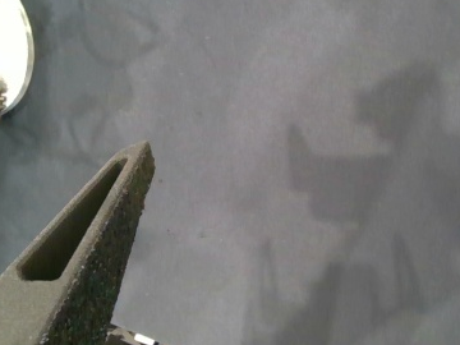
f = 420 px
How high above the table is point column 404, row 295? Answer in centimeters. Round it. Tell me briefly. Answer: Relative to the table, the height of point column 404, row 295 is 0 centimeters.
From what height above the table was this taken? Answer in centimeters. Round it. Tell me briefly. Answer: The lens's height over the table is 31 centimeters.
